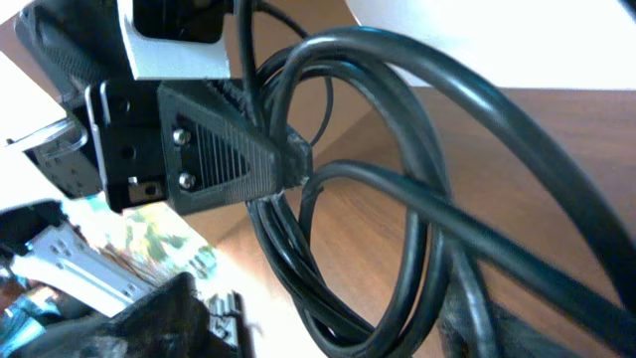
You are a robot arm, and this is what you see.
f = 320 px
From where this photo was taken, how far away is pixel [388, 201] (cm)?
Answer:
65.1
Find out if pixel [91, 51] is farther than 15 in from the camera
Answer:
Nope.
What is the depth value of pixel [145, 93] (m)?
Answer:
0.150
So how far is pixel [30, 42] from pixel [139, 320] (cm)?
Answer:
22.9
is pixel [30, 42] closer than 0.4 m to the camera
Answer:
Yep.
